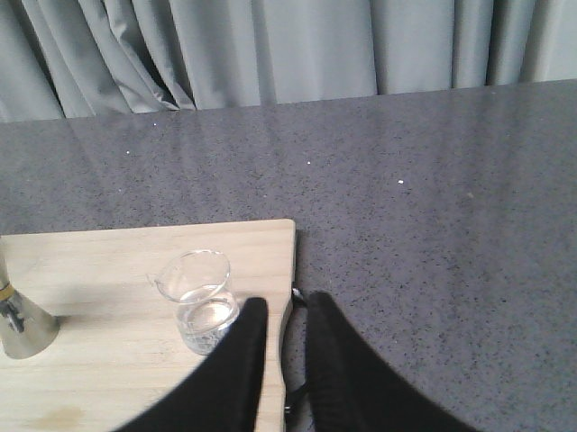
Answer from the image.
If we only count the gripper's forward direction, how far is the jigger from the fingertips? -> 182 mm ahead.
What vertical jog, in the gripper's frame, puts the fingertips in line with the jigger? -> 131 mm down relative to the gripper axis.
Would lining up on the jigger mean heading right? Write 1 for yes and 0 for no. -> 0
